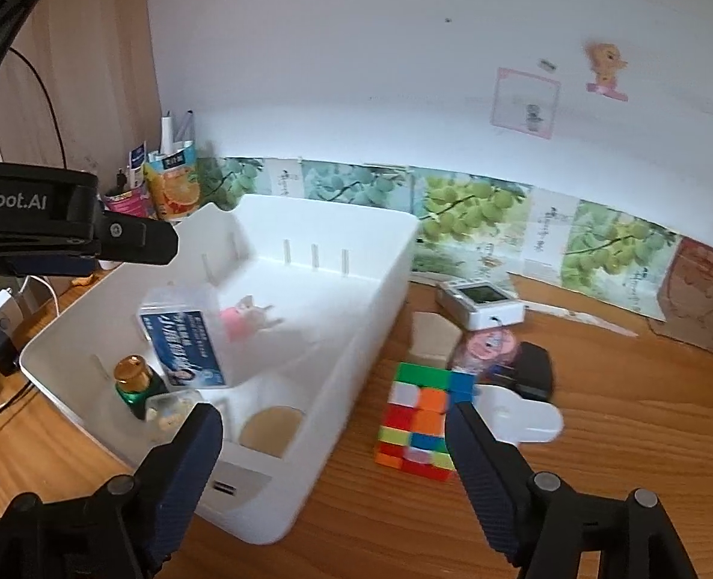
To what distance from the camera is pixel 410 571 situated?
182 millimetres

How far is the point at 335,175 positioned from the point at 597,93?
362mm

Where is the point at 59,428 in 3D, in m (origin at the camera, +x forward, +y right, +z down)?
(0.259, -0.292, 0.138)

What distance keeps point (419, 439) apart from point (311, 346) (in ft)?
0.552

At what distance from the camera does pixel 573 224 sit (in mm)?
380

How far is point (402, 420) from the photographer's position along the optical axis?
0.707 feet

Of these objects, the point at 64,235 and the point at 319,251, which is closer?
the point at 64,235

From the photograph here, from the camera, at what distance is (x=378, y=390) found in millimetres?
306

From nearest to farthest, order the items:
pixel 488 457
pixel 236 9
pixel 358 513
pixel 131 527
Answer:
1. pixel 131 527
2. pixel 488 457
3. pixel 358 513
4. pixel 236 9

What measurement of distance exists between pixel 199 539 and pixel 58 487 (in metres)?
0.156

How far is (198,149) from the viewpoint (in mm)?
555

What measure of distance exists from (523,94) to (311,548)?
45.3cm

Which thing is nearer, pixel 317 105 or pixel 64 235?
pixel 64 235

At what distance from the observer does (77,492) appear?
0.692 ft

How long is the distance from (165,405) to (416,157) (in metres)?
0.396

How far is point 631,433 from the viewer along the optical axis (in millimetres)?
247

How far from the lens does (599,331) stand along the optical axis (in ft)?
1.168

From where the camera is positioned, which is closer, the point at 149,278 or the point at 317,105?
the point at 149,278

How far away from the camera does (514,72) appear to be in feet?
1.058

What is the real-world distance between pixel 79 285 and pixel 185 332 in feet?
1.152

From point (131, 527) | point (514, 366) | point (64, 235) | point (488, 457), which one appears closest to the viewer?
point (131, 527)

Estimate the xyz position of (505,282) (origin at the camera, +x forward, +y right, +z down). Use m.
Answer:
(0.439, 0.187, -0.009)

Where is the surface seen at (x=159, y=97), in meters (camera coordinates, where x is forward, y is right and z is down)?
(0.513, -0.335, -0.338)
